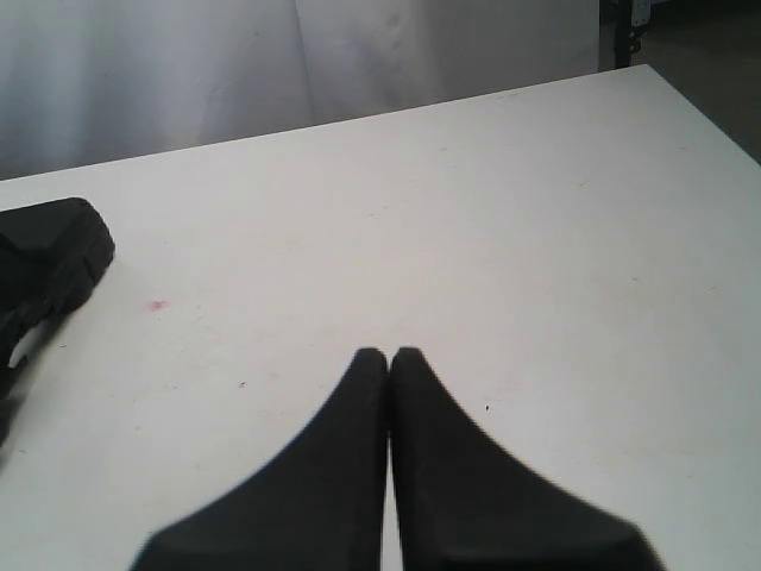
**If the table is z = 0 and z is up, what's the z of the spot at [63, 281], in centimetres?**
3.4

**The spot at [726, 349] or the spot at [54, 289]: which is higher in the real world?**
spot at [54, 289]

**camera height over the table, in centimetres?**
26.7

